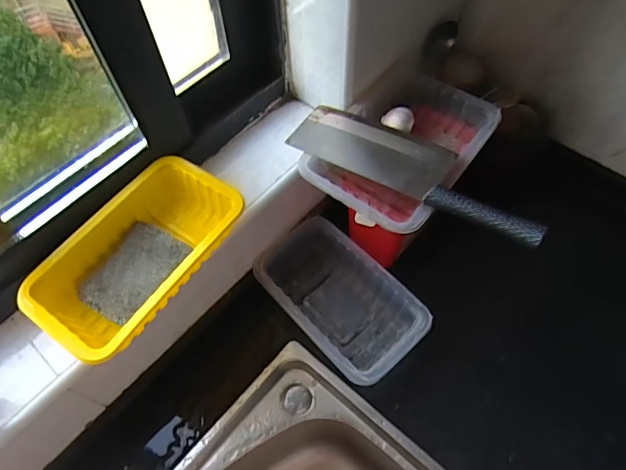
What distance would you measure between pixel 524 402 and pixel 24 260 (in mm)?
584

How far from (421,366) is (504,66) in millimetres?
435

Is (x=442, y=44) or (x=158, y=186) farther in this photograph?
(x=442, y=44)

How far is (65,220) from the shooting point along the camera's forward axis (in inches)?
17.95

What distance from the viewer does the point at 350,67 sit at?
506 millimetres

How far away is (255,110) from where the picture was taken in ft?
1.898

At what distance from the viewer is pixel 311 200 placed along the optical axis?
2.051 feet

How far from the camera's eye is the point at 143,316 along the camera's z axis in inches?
16.19

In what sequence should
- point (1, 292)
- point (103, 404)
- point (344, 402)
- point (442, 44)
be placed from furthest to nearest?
1. point (442, 44)
2. point (344, 402)
3. point (103, 404)
4. point (1, 292)

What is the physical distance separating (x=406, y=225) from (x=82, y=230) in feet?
1.089

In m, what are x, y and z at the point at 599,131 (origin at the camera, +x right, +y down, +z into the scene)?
(0.393, -0.142, 0.626)

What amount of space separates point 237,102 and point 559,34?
417mm

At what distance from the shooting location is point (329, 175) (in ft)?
1.769

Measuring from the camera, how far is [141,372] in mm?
522

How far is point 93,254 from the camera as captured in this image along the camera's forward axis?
461 mm

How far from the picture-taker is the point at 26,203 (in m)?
0.446

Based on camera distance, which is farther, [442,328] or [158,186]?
[442,328]

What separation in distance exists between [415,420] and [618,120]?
1.539ft

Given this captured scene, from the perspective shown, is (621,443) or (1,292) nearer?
(1,292)

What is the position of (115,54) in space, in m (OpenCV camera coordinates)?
(-0.175, -0.160, 0.387)

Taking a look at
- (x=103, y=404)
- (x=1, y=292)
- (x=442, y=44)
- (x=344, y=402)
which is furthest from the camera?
(x=442, y=44)

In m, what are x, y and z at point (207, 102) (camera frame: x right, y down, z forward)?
(-0.132, -0.164, 0.547)

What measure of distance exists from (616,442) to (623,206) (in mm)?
325
